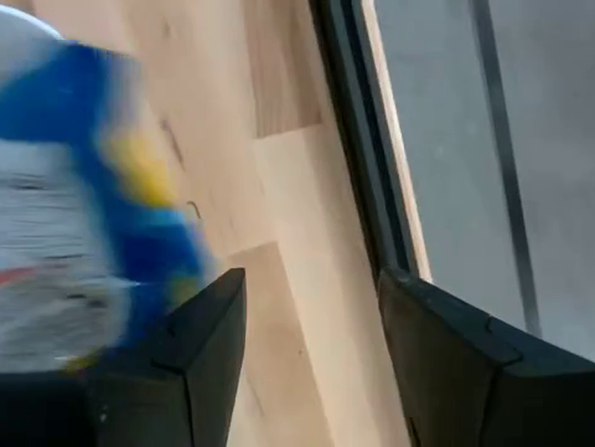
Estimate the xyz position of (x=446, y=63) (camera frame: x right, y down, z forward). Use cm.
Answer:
(50.1, -53.5, 136.3)

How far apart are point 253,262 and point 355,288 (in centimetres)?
6.8

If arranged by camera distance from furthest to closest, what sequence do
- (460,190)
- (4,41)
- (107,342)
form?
(460,190) > (107,342) > (4,41)

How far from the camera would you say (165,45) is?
19.3 centimetres

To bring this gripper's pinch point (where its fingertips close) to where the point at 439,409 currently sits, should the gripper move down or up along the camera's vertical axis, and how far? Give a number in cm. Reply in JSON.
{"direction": "down", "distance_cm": 1.7}

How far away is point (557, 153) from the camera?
160.3cm

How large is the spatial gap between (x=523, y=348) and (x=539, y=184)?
1.769 m

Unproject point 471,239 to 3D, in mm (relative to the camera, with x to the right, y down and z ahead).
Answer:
(621, 55, 1457)

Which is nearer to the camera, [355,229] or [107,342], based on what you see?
[107,342]

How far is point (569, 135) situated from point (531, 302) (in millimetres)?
676

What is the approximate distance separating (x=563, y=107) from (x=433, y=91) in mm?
635

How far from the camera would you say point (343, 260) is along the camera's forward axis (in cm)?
24.3

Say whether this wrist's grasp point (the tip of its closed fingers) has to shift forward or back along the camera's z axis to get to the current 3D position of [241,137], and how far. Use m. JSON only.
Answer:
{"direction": "forward", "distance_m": 0.103}

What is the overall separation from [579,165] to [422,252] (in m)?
1.785

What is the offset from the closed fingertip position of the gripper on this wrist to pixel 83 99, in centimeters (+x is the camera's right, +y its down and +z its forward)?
(-6.8, -5.4, 0.4)

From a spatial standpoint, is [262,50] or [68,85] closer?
[68,85]

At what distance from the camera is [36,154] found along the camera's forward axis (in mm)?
113

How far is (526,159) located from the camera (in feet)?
5.049

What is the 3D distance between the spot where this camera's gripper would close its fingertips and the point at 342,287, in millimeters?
138

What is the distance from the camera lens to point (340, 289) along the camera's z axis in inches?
9.60

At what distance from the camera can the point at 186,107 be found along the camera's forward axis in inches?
7.85

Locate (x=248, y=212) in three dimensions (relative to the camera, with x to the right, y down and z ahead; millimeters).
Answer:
(-27, -6, 217)

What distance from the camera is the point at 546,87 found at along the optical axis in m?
1.550

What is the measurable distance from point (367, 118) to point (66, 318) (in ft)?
0.568

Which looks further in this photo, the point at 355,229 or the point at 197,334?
the point at 355,229

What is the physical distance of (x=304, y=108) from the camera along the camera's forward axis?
8.86 inches

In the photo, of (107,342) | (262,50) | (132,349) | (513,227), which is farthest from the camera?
(513,227)
